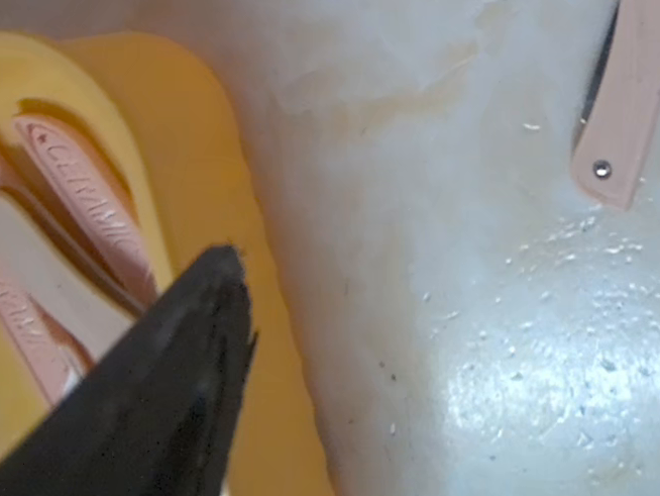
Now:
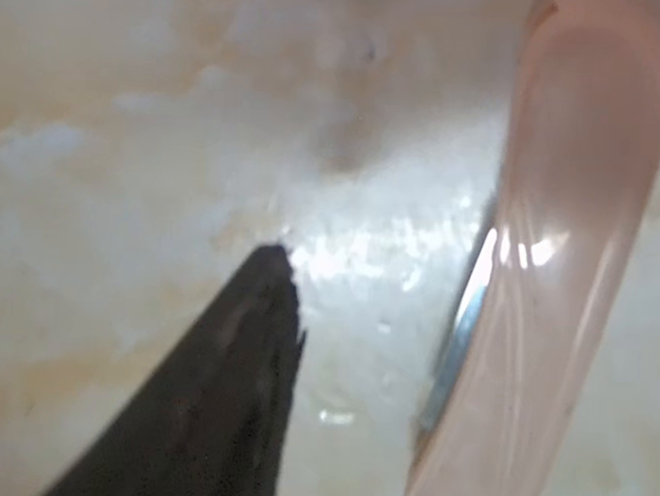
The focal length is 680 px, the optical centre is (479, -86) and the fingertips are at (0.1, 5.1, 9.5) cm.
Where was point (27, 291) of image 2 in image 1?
[375, 54]
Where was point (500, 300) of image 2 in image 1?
[621, 30]
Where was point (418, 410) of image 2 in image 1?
[577, 115]
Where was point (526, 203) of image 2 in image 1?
out of view
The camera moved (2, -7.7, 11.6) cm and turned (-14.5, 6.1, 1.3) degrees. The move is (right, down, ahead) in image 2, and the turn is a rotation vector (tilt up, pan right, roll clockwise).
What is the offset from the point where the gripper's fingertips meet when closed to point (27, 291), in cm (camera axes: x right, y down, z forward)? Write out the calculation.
Same point in image 1: (375, 54)
Lens distortion: small
With the camera's turn undone = (375, 54) rotated by (14.5, -6.1, -1.3) degrees = (303, -116)
Shift in y = -116 - 291 = -407 px
Pixels from centre = -116 - (-86) = -30 px
Depth = (focal length × move down - pixels from centre × move ahead) / shift = (680 × (-7.7) - (-30) × 11.6) / (-407) = (-5236 - (-348)) / (-407) = -4888 / (-407) = 12.0 cm
Right of the camera ≈ -8.0 cm
Down from the camera ≈ 6.2 cm
Offset = (right, down, depth) - fingertips = (-8.0, 6.2, 12.0) - (0.1, 5.1, 9.5) = (-8.1, 1.1, 2.5) cm
Would the fingertips close on that exact spot? no
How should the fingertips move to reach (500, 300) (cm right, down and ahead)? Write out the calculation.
Same point in image 1: (621, 30)
Lens distortion: small
With the camera's turn undone = (621, 30) rotated by (14.5, -6.1, -1.3) degrees = (546, -146)
Shift in y = -146 - 300 = -446 px
Pixels from centre = -146 - (-86) = -60 px
Depth = (focal length × move down - pixels from centre × move ahead) / shift = (680 × (-7.7) - (-60) × 11.6) / (-446) = (-5236 - (-696)) / (-446) = -4540 / (-446) = 10.2 cm
Right of the camera ≈ 0.3 cm
Down from the camera ≈ 5.4 cm
Offset = (right, down, depth) - fingertips = (0.3, 5.4, 10.2) - (0.1, 5.1, 9.5) = (0.2, 0.3, 0.7) cm
Would the fingertips close on that exact spot? yes
